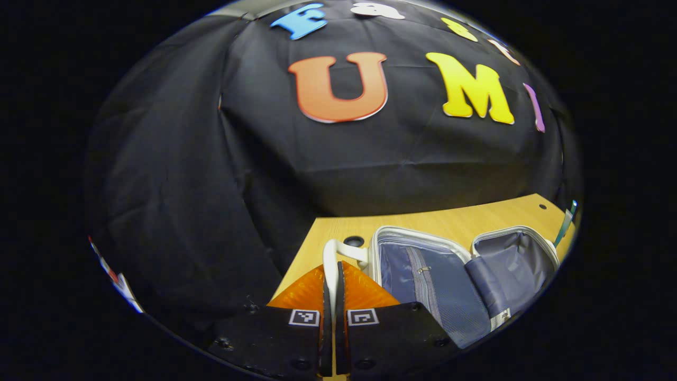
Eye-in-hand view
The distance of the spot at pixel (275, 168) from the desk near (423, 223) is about 0.492m.
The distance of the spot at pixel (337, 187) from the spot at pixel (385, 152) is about 0.189m.
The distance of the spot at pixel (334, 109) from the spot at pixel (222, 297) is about 0.825m.
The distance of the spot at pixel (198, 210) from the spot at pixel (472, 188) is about 0.902m.
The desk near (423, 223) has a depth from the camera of 0.439m.
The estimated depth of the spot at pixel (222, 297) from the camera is 0.402m.
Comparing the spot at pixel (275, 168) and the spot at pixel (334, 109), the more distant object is the spot at pixel (275, 168).
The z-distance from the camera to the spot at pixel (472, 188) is 0.454m.
